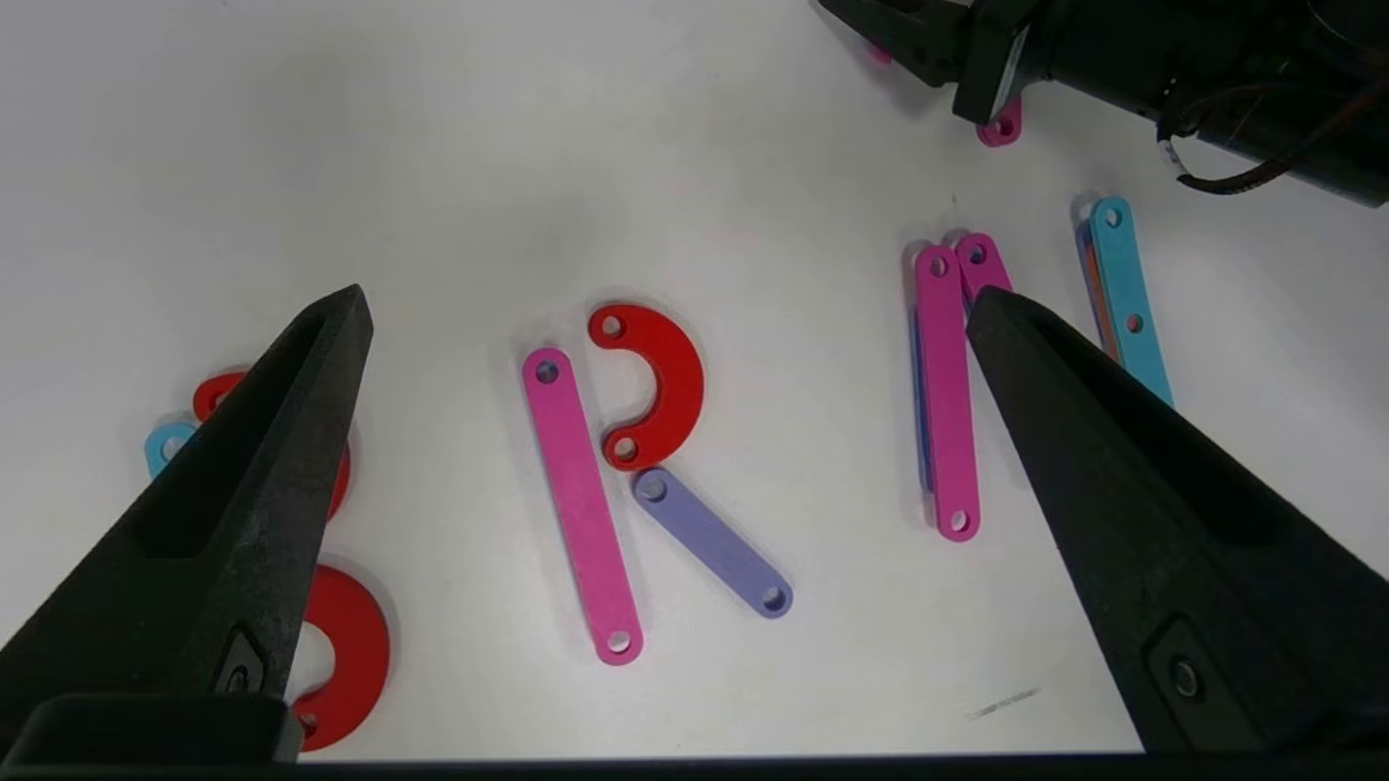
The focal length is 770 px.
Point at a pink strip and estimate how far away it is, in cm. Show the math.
Location: (552, 390)
Edge pixels: (541, 350), (622, 662)
Size in the image = √((622 − 541)² + (662 − 350)²) = 322 px
Actual size ≈ 13.1 cm
Distance = focal length × actual size / size in the image = 770 × 13.1 / 322 = 31.3 cm
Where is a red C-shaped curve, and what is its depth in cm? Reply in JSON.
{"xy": [631, 328], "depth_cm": 31.8}
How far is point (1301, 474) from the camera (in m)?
0.38
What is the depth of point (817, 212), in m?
0.34
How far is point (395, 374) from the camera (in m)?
0.31
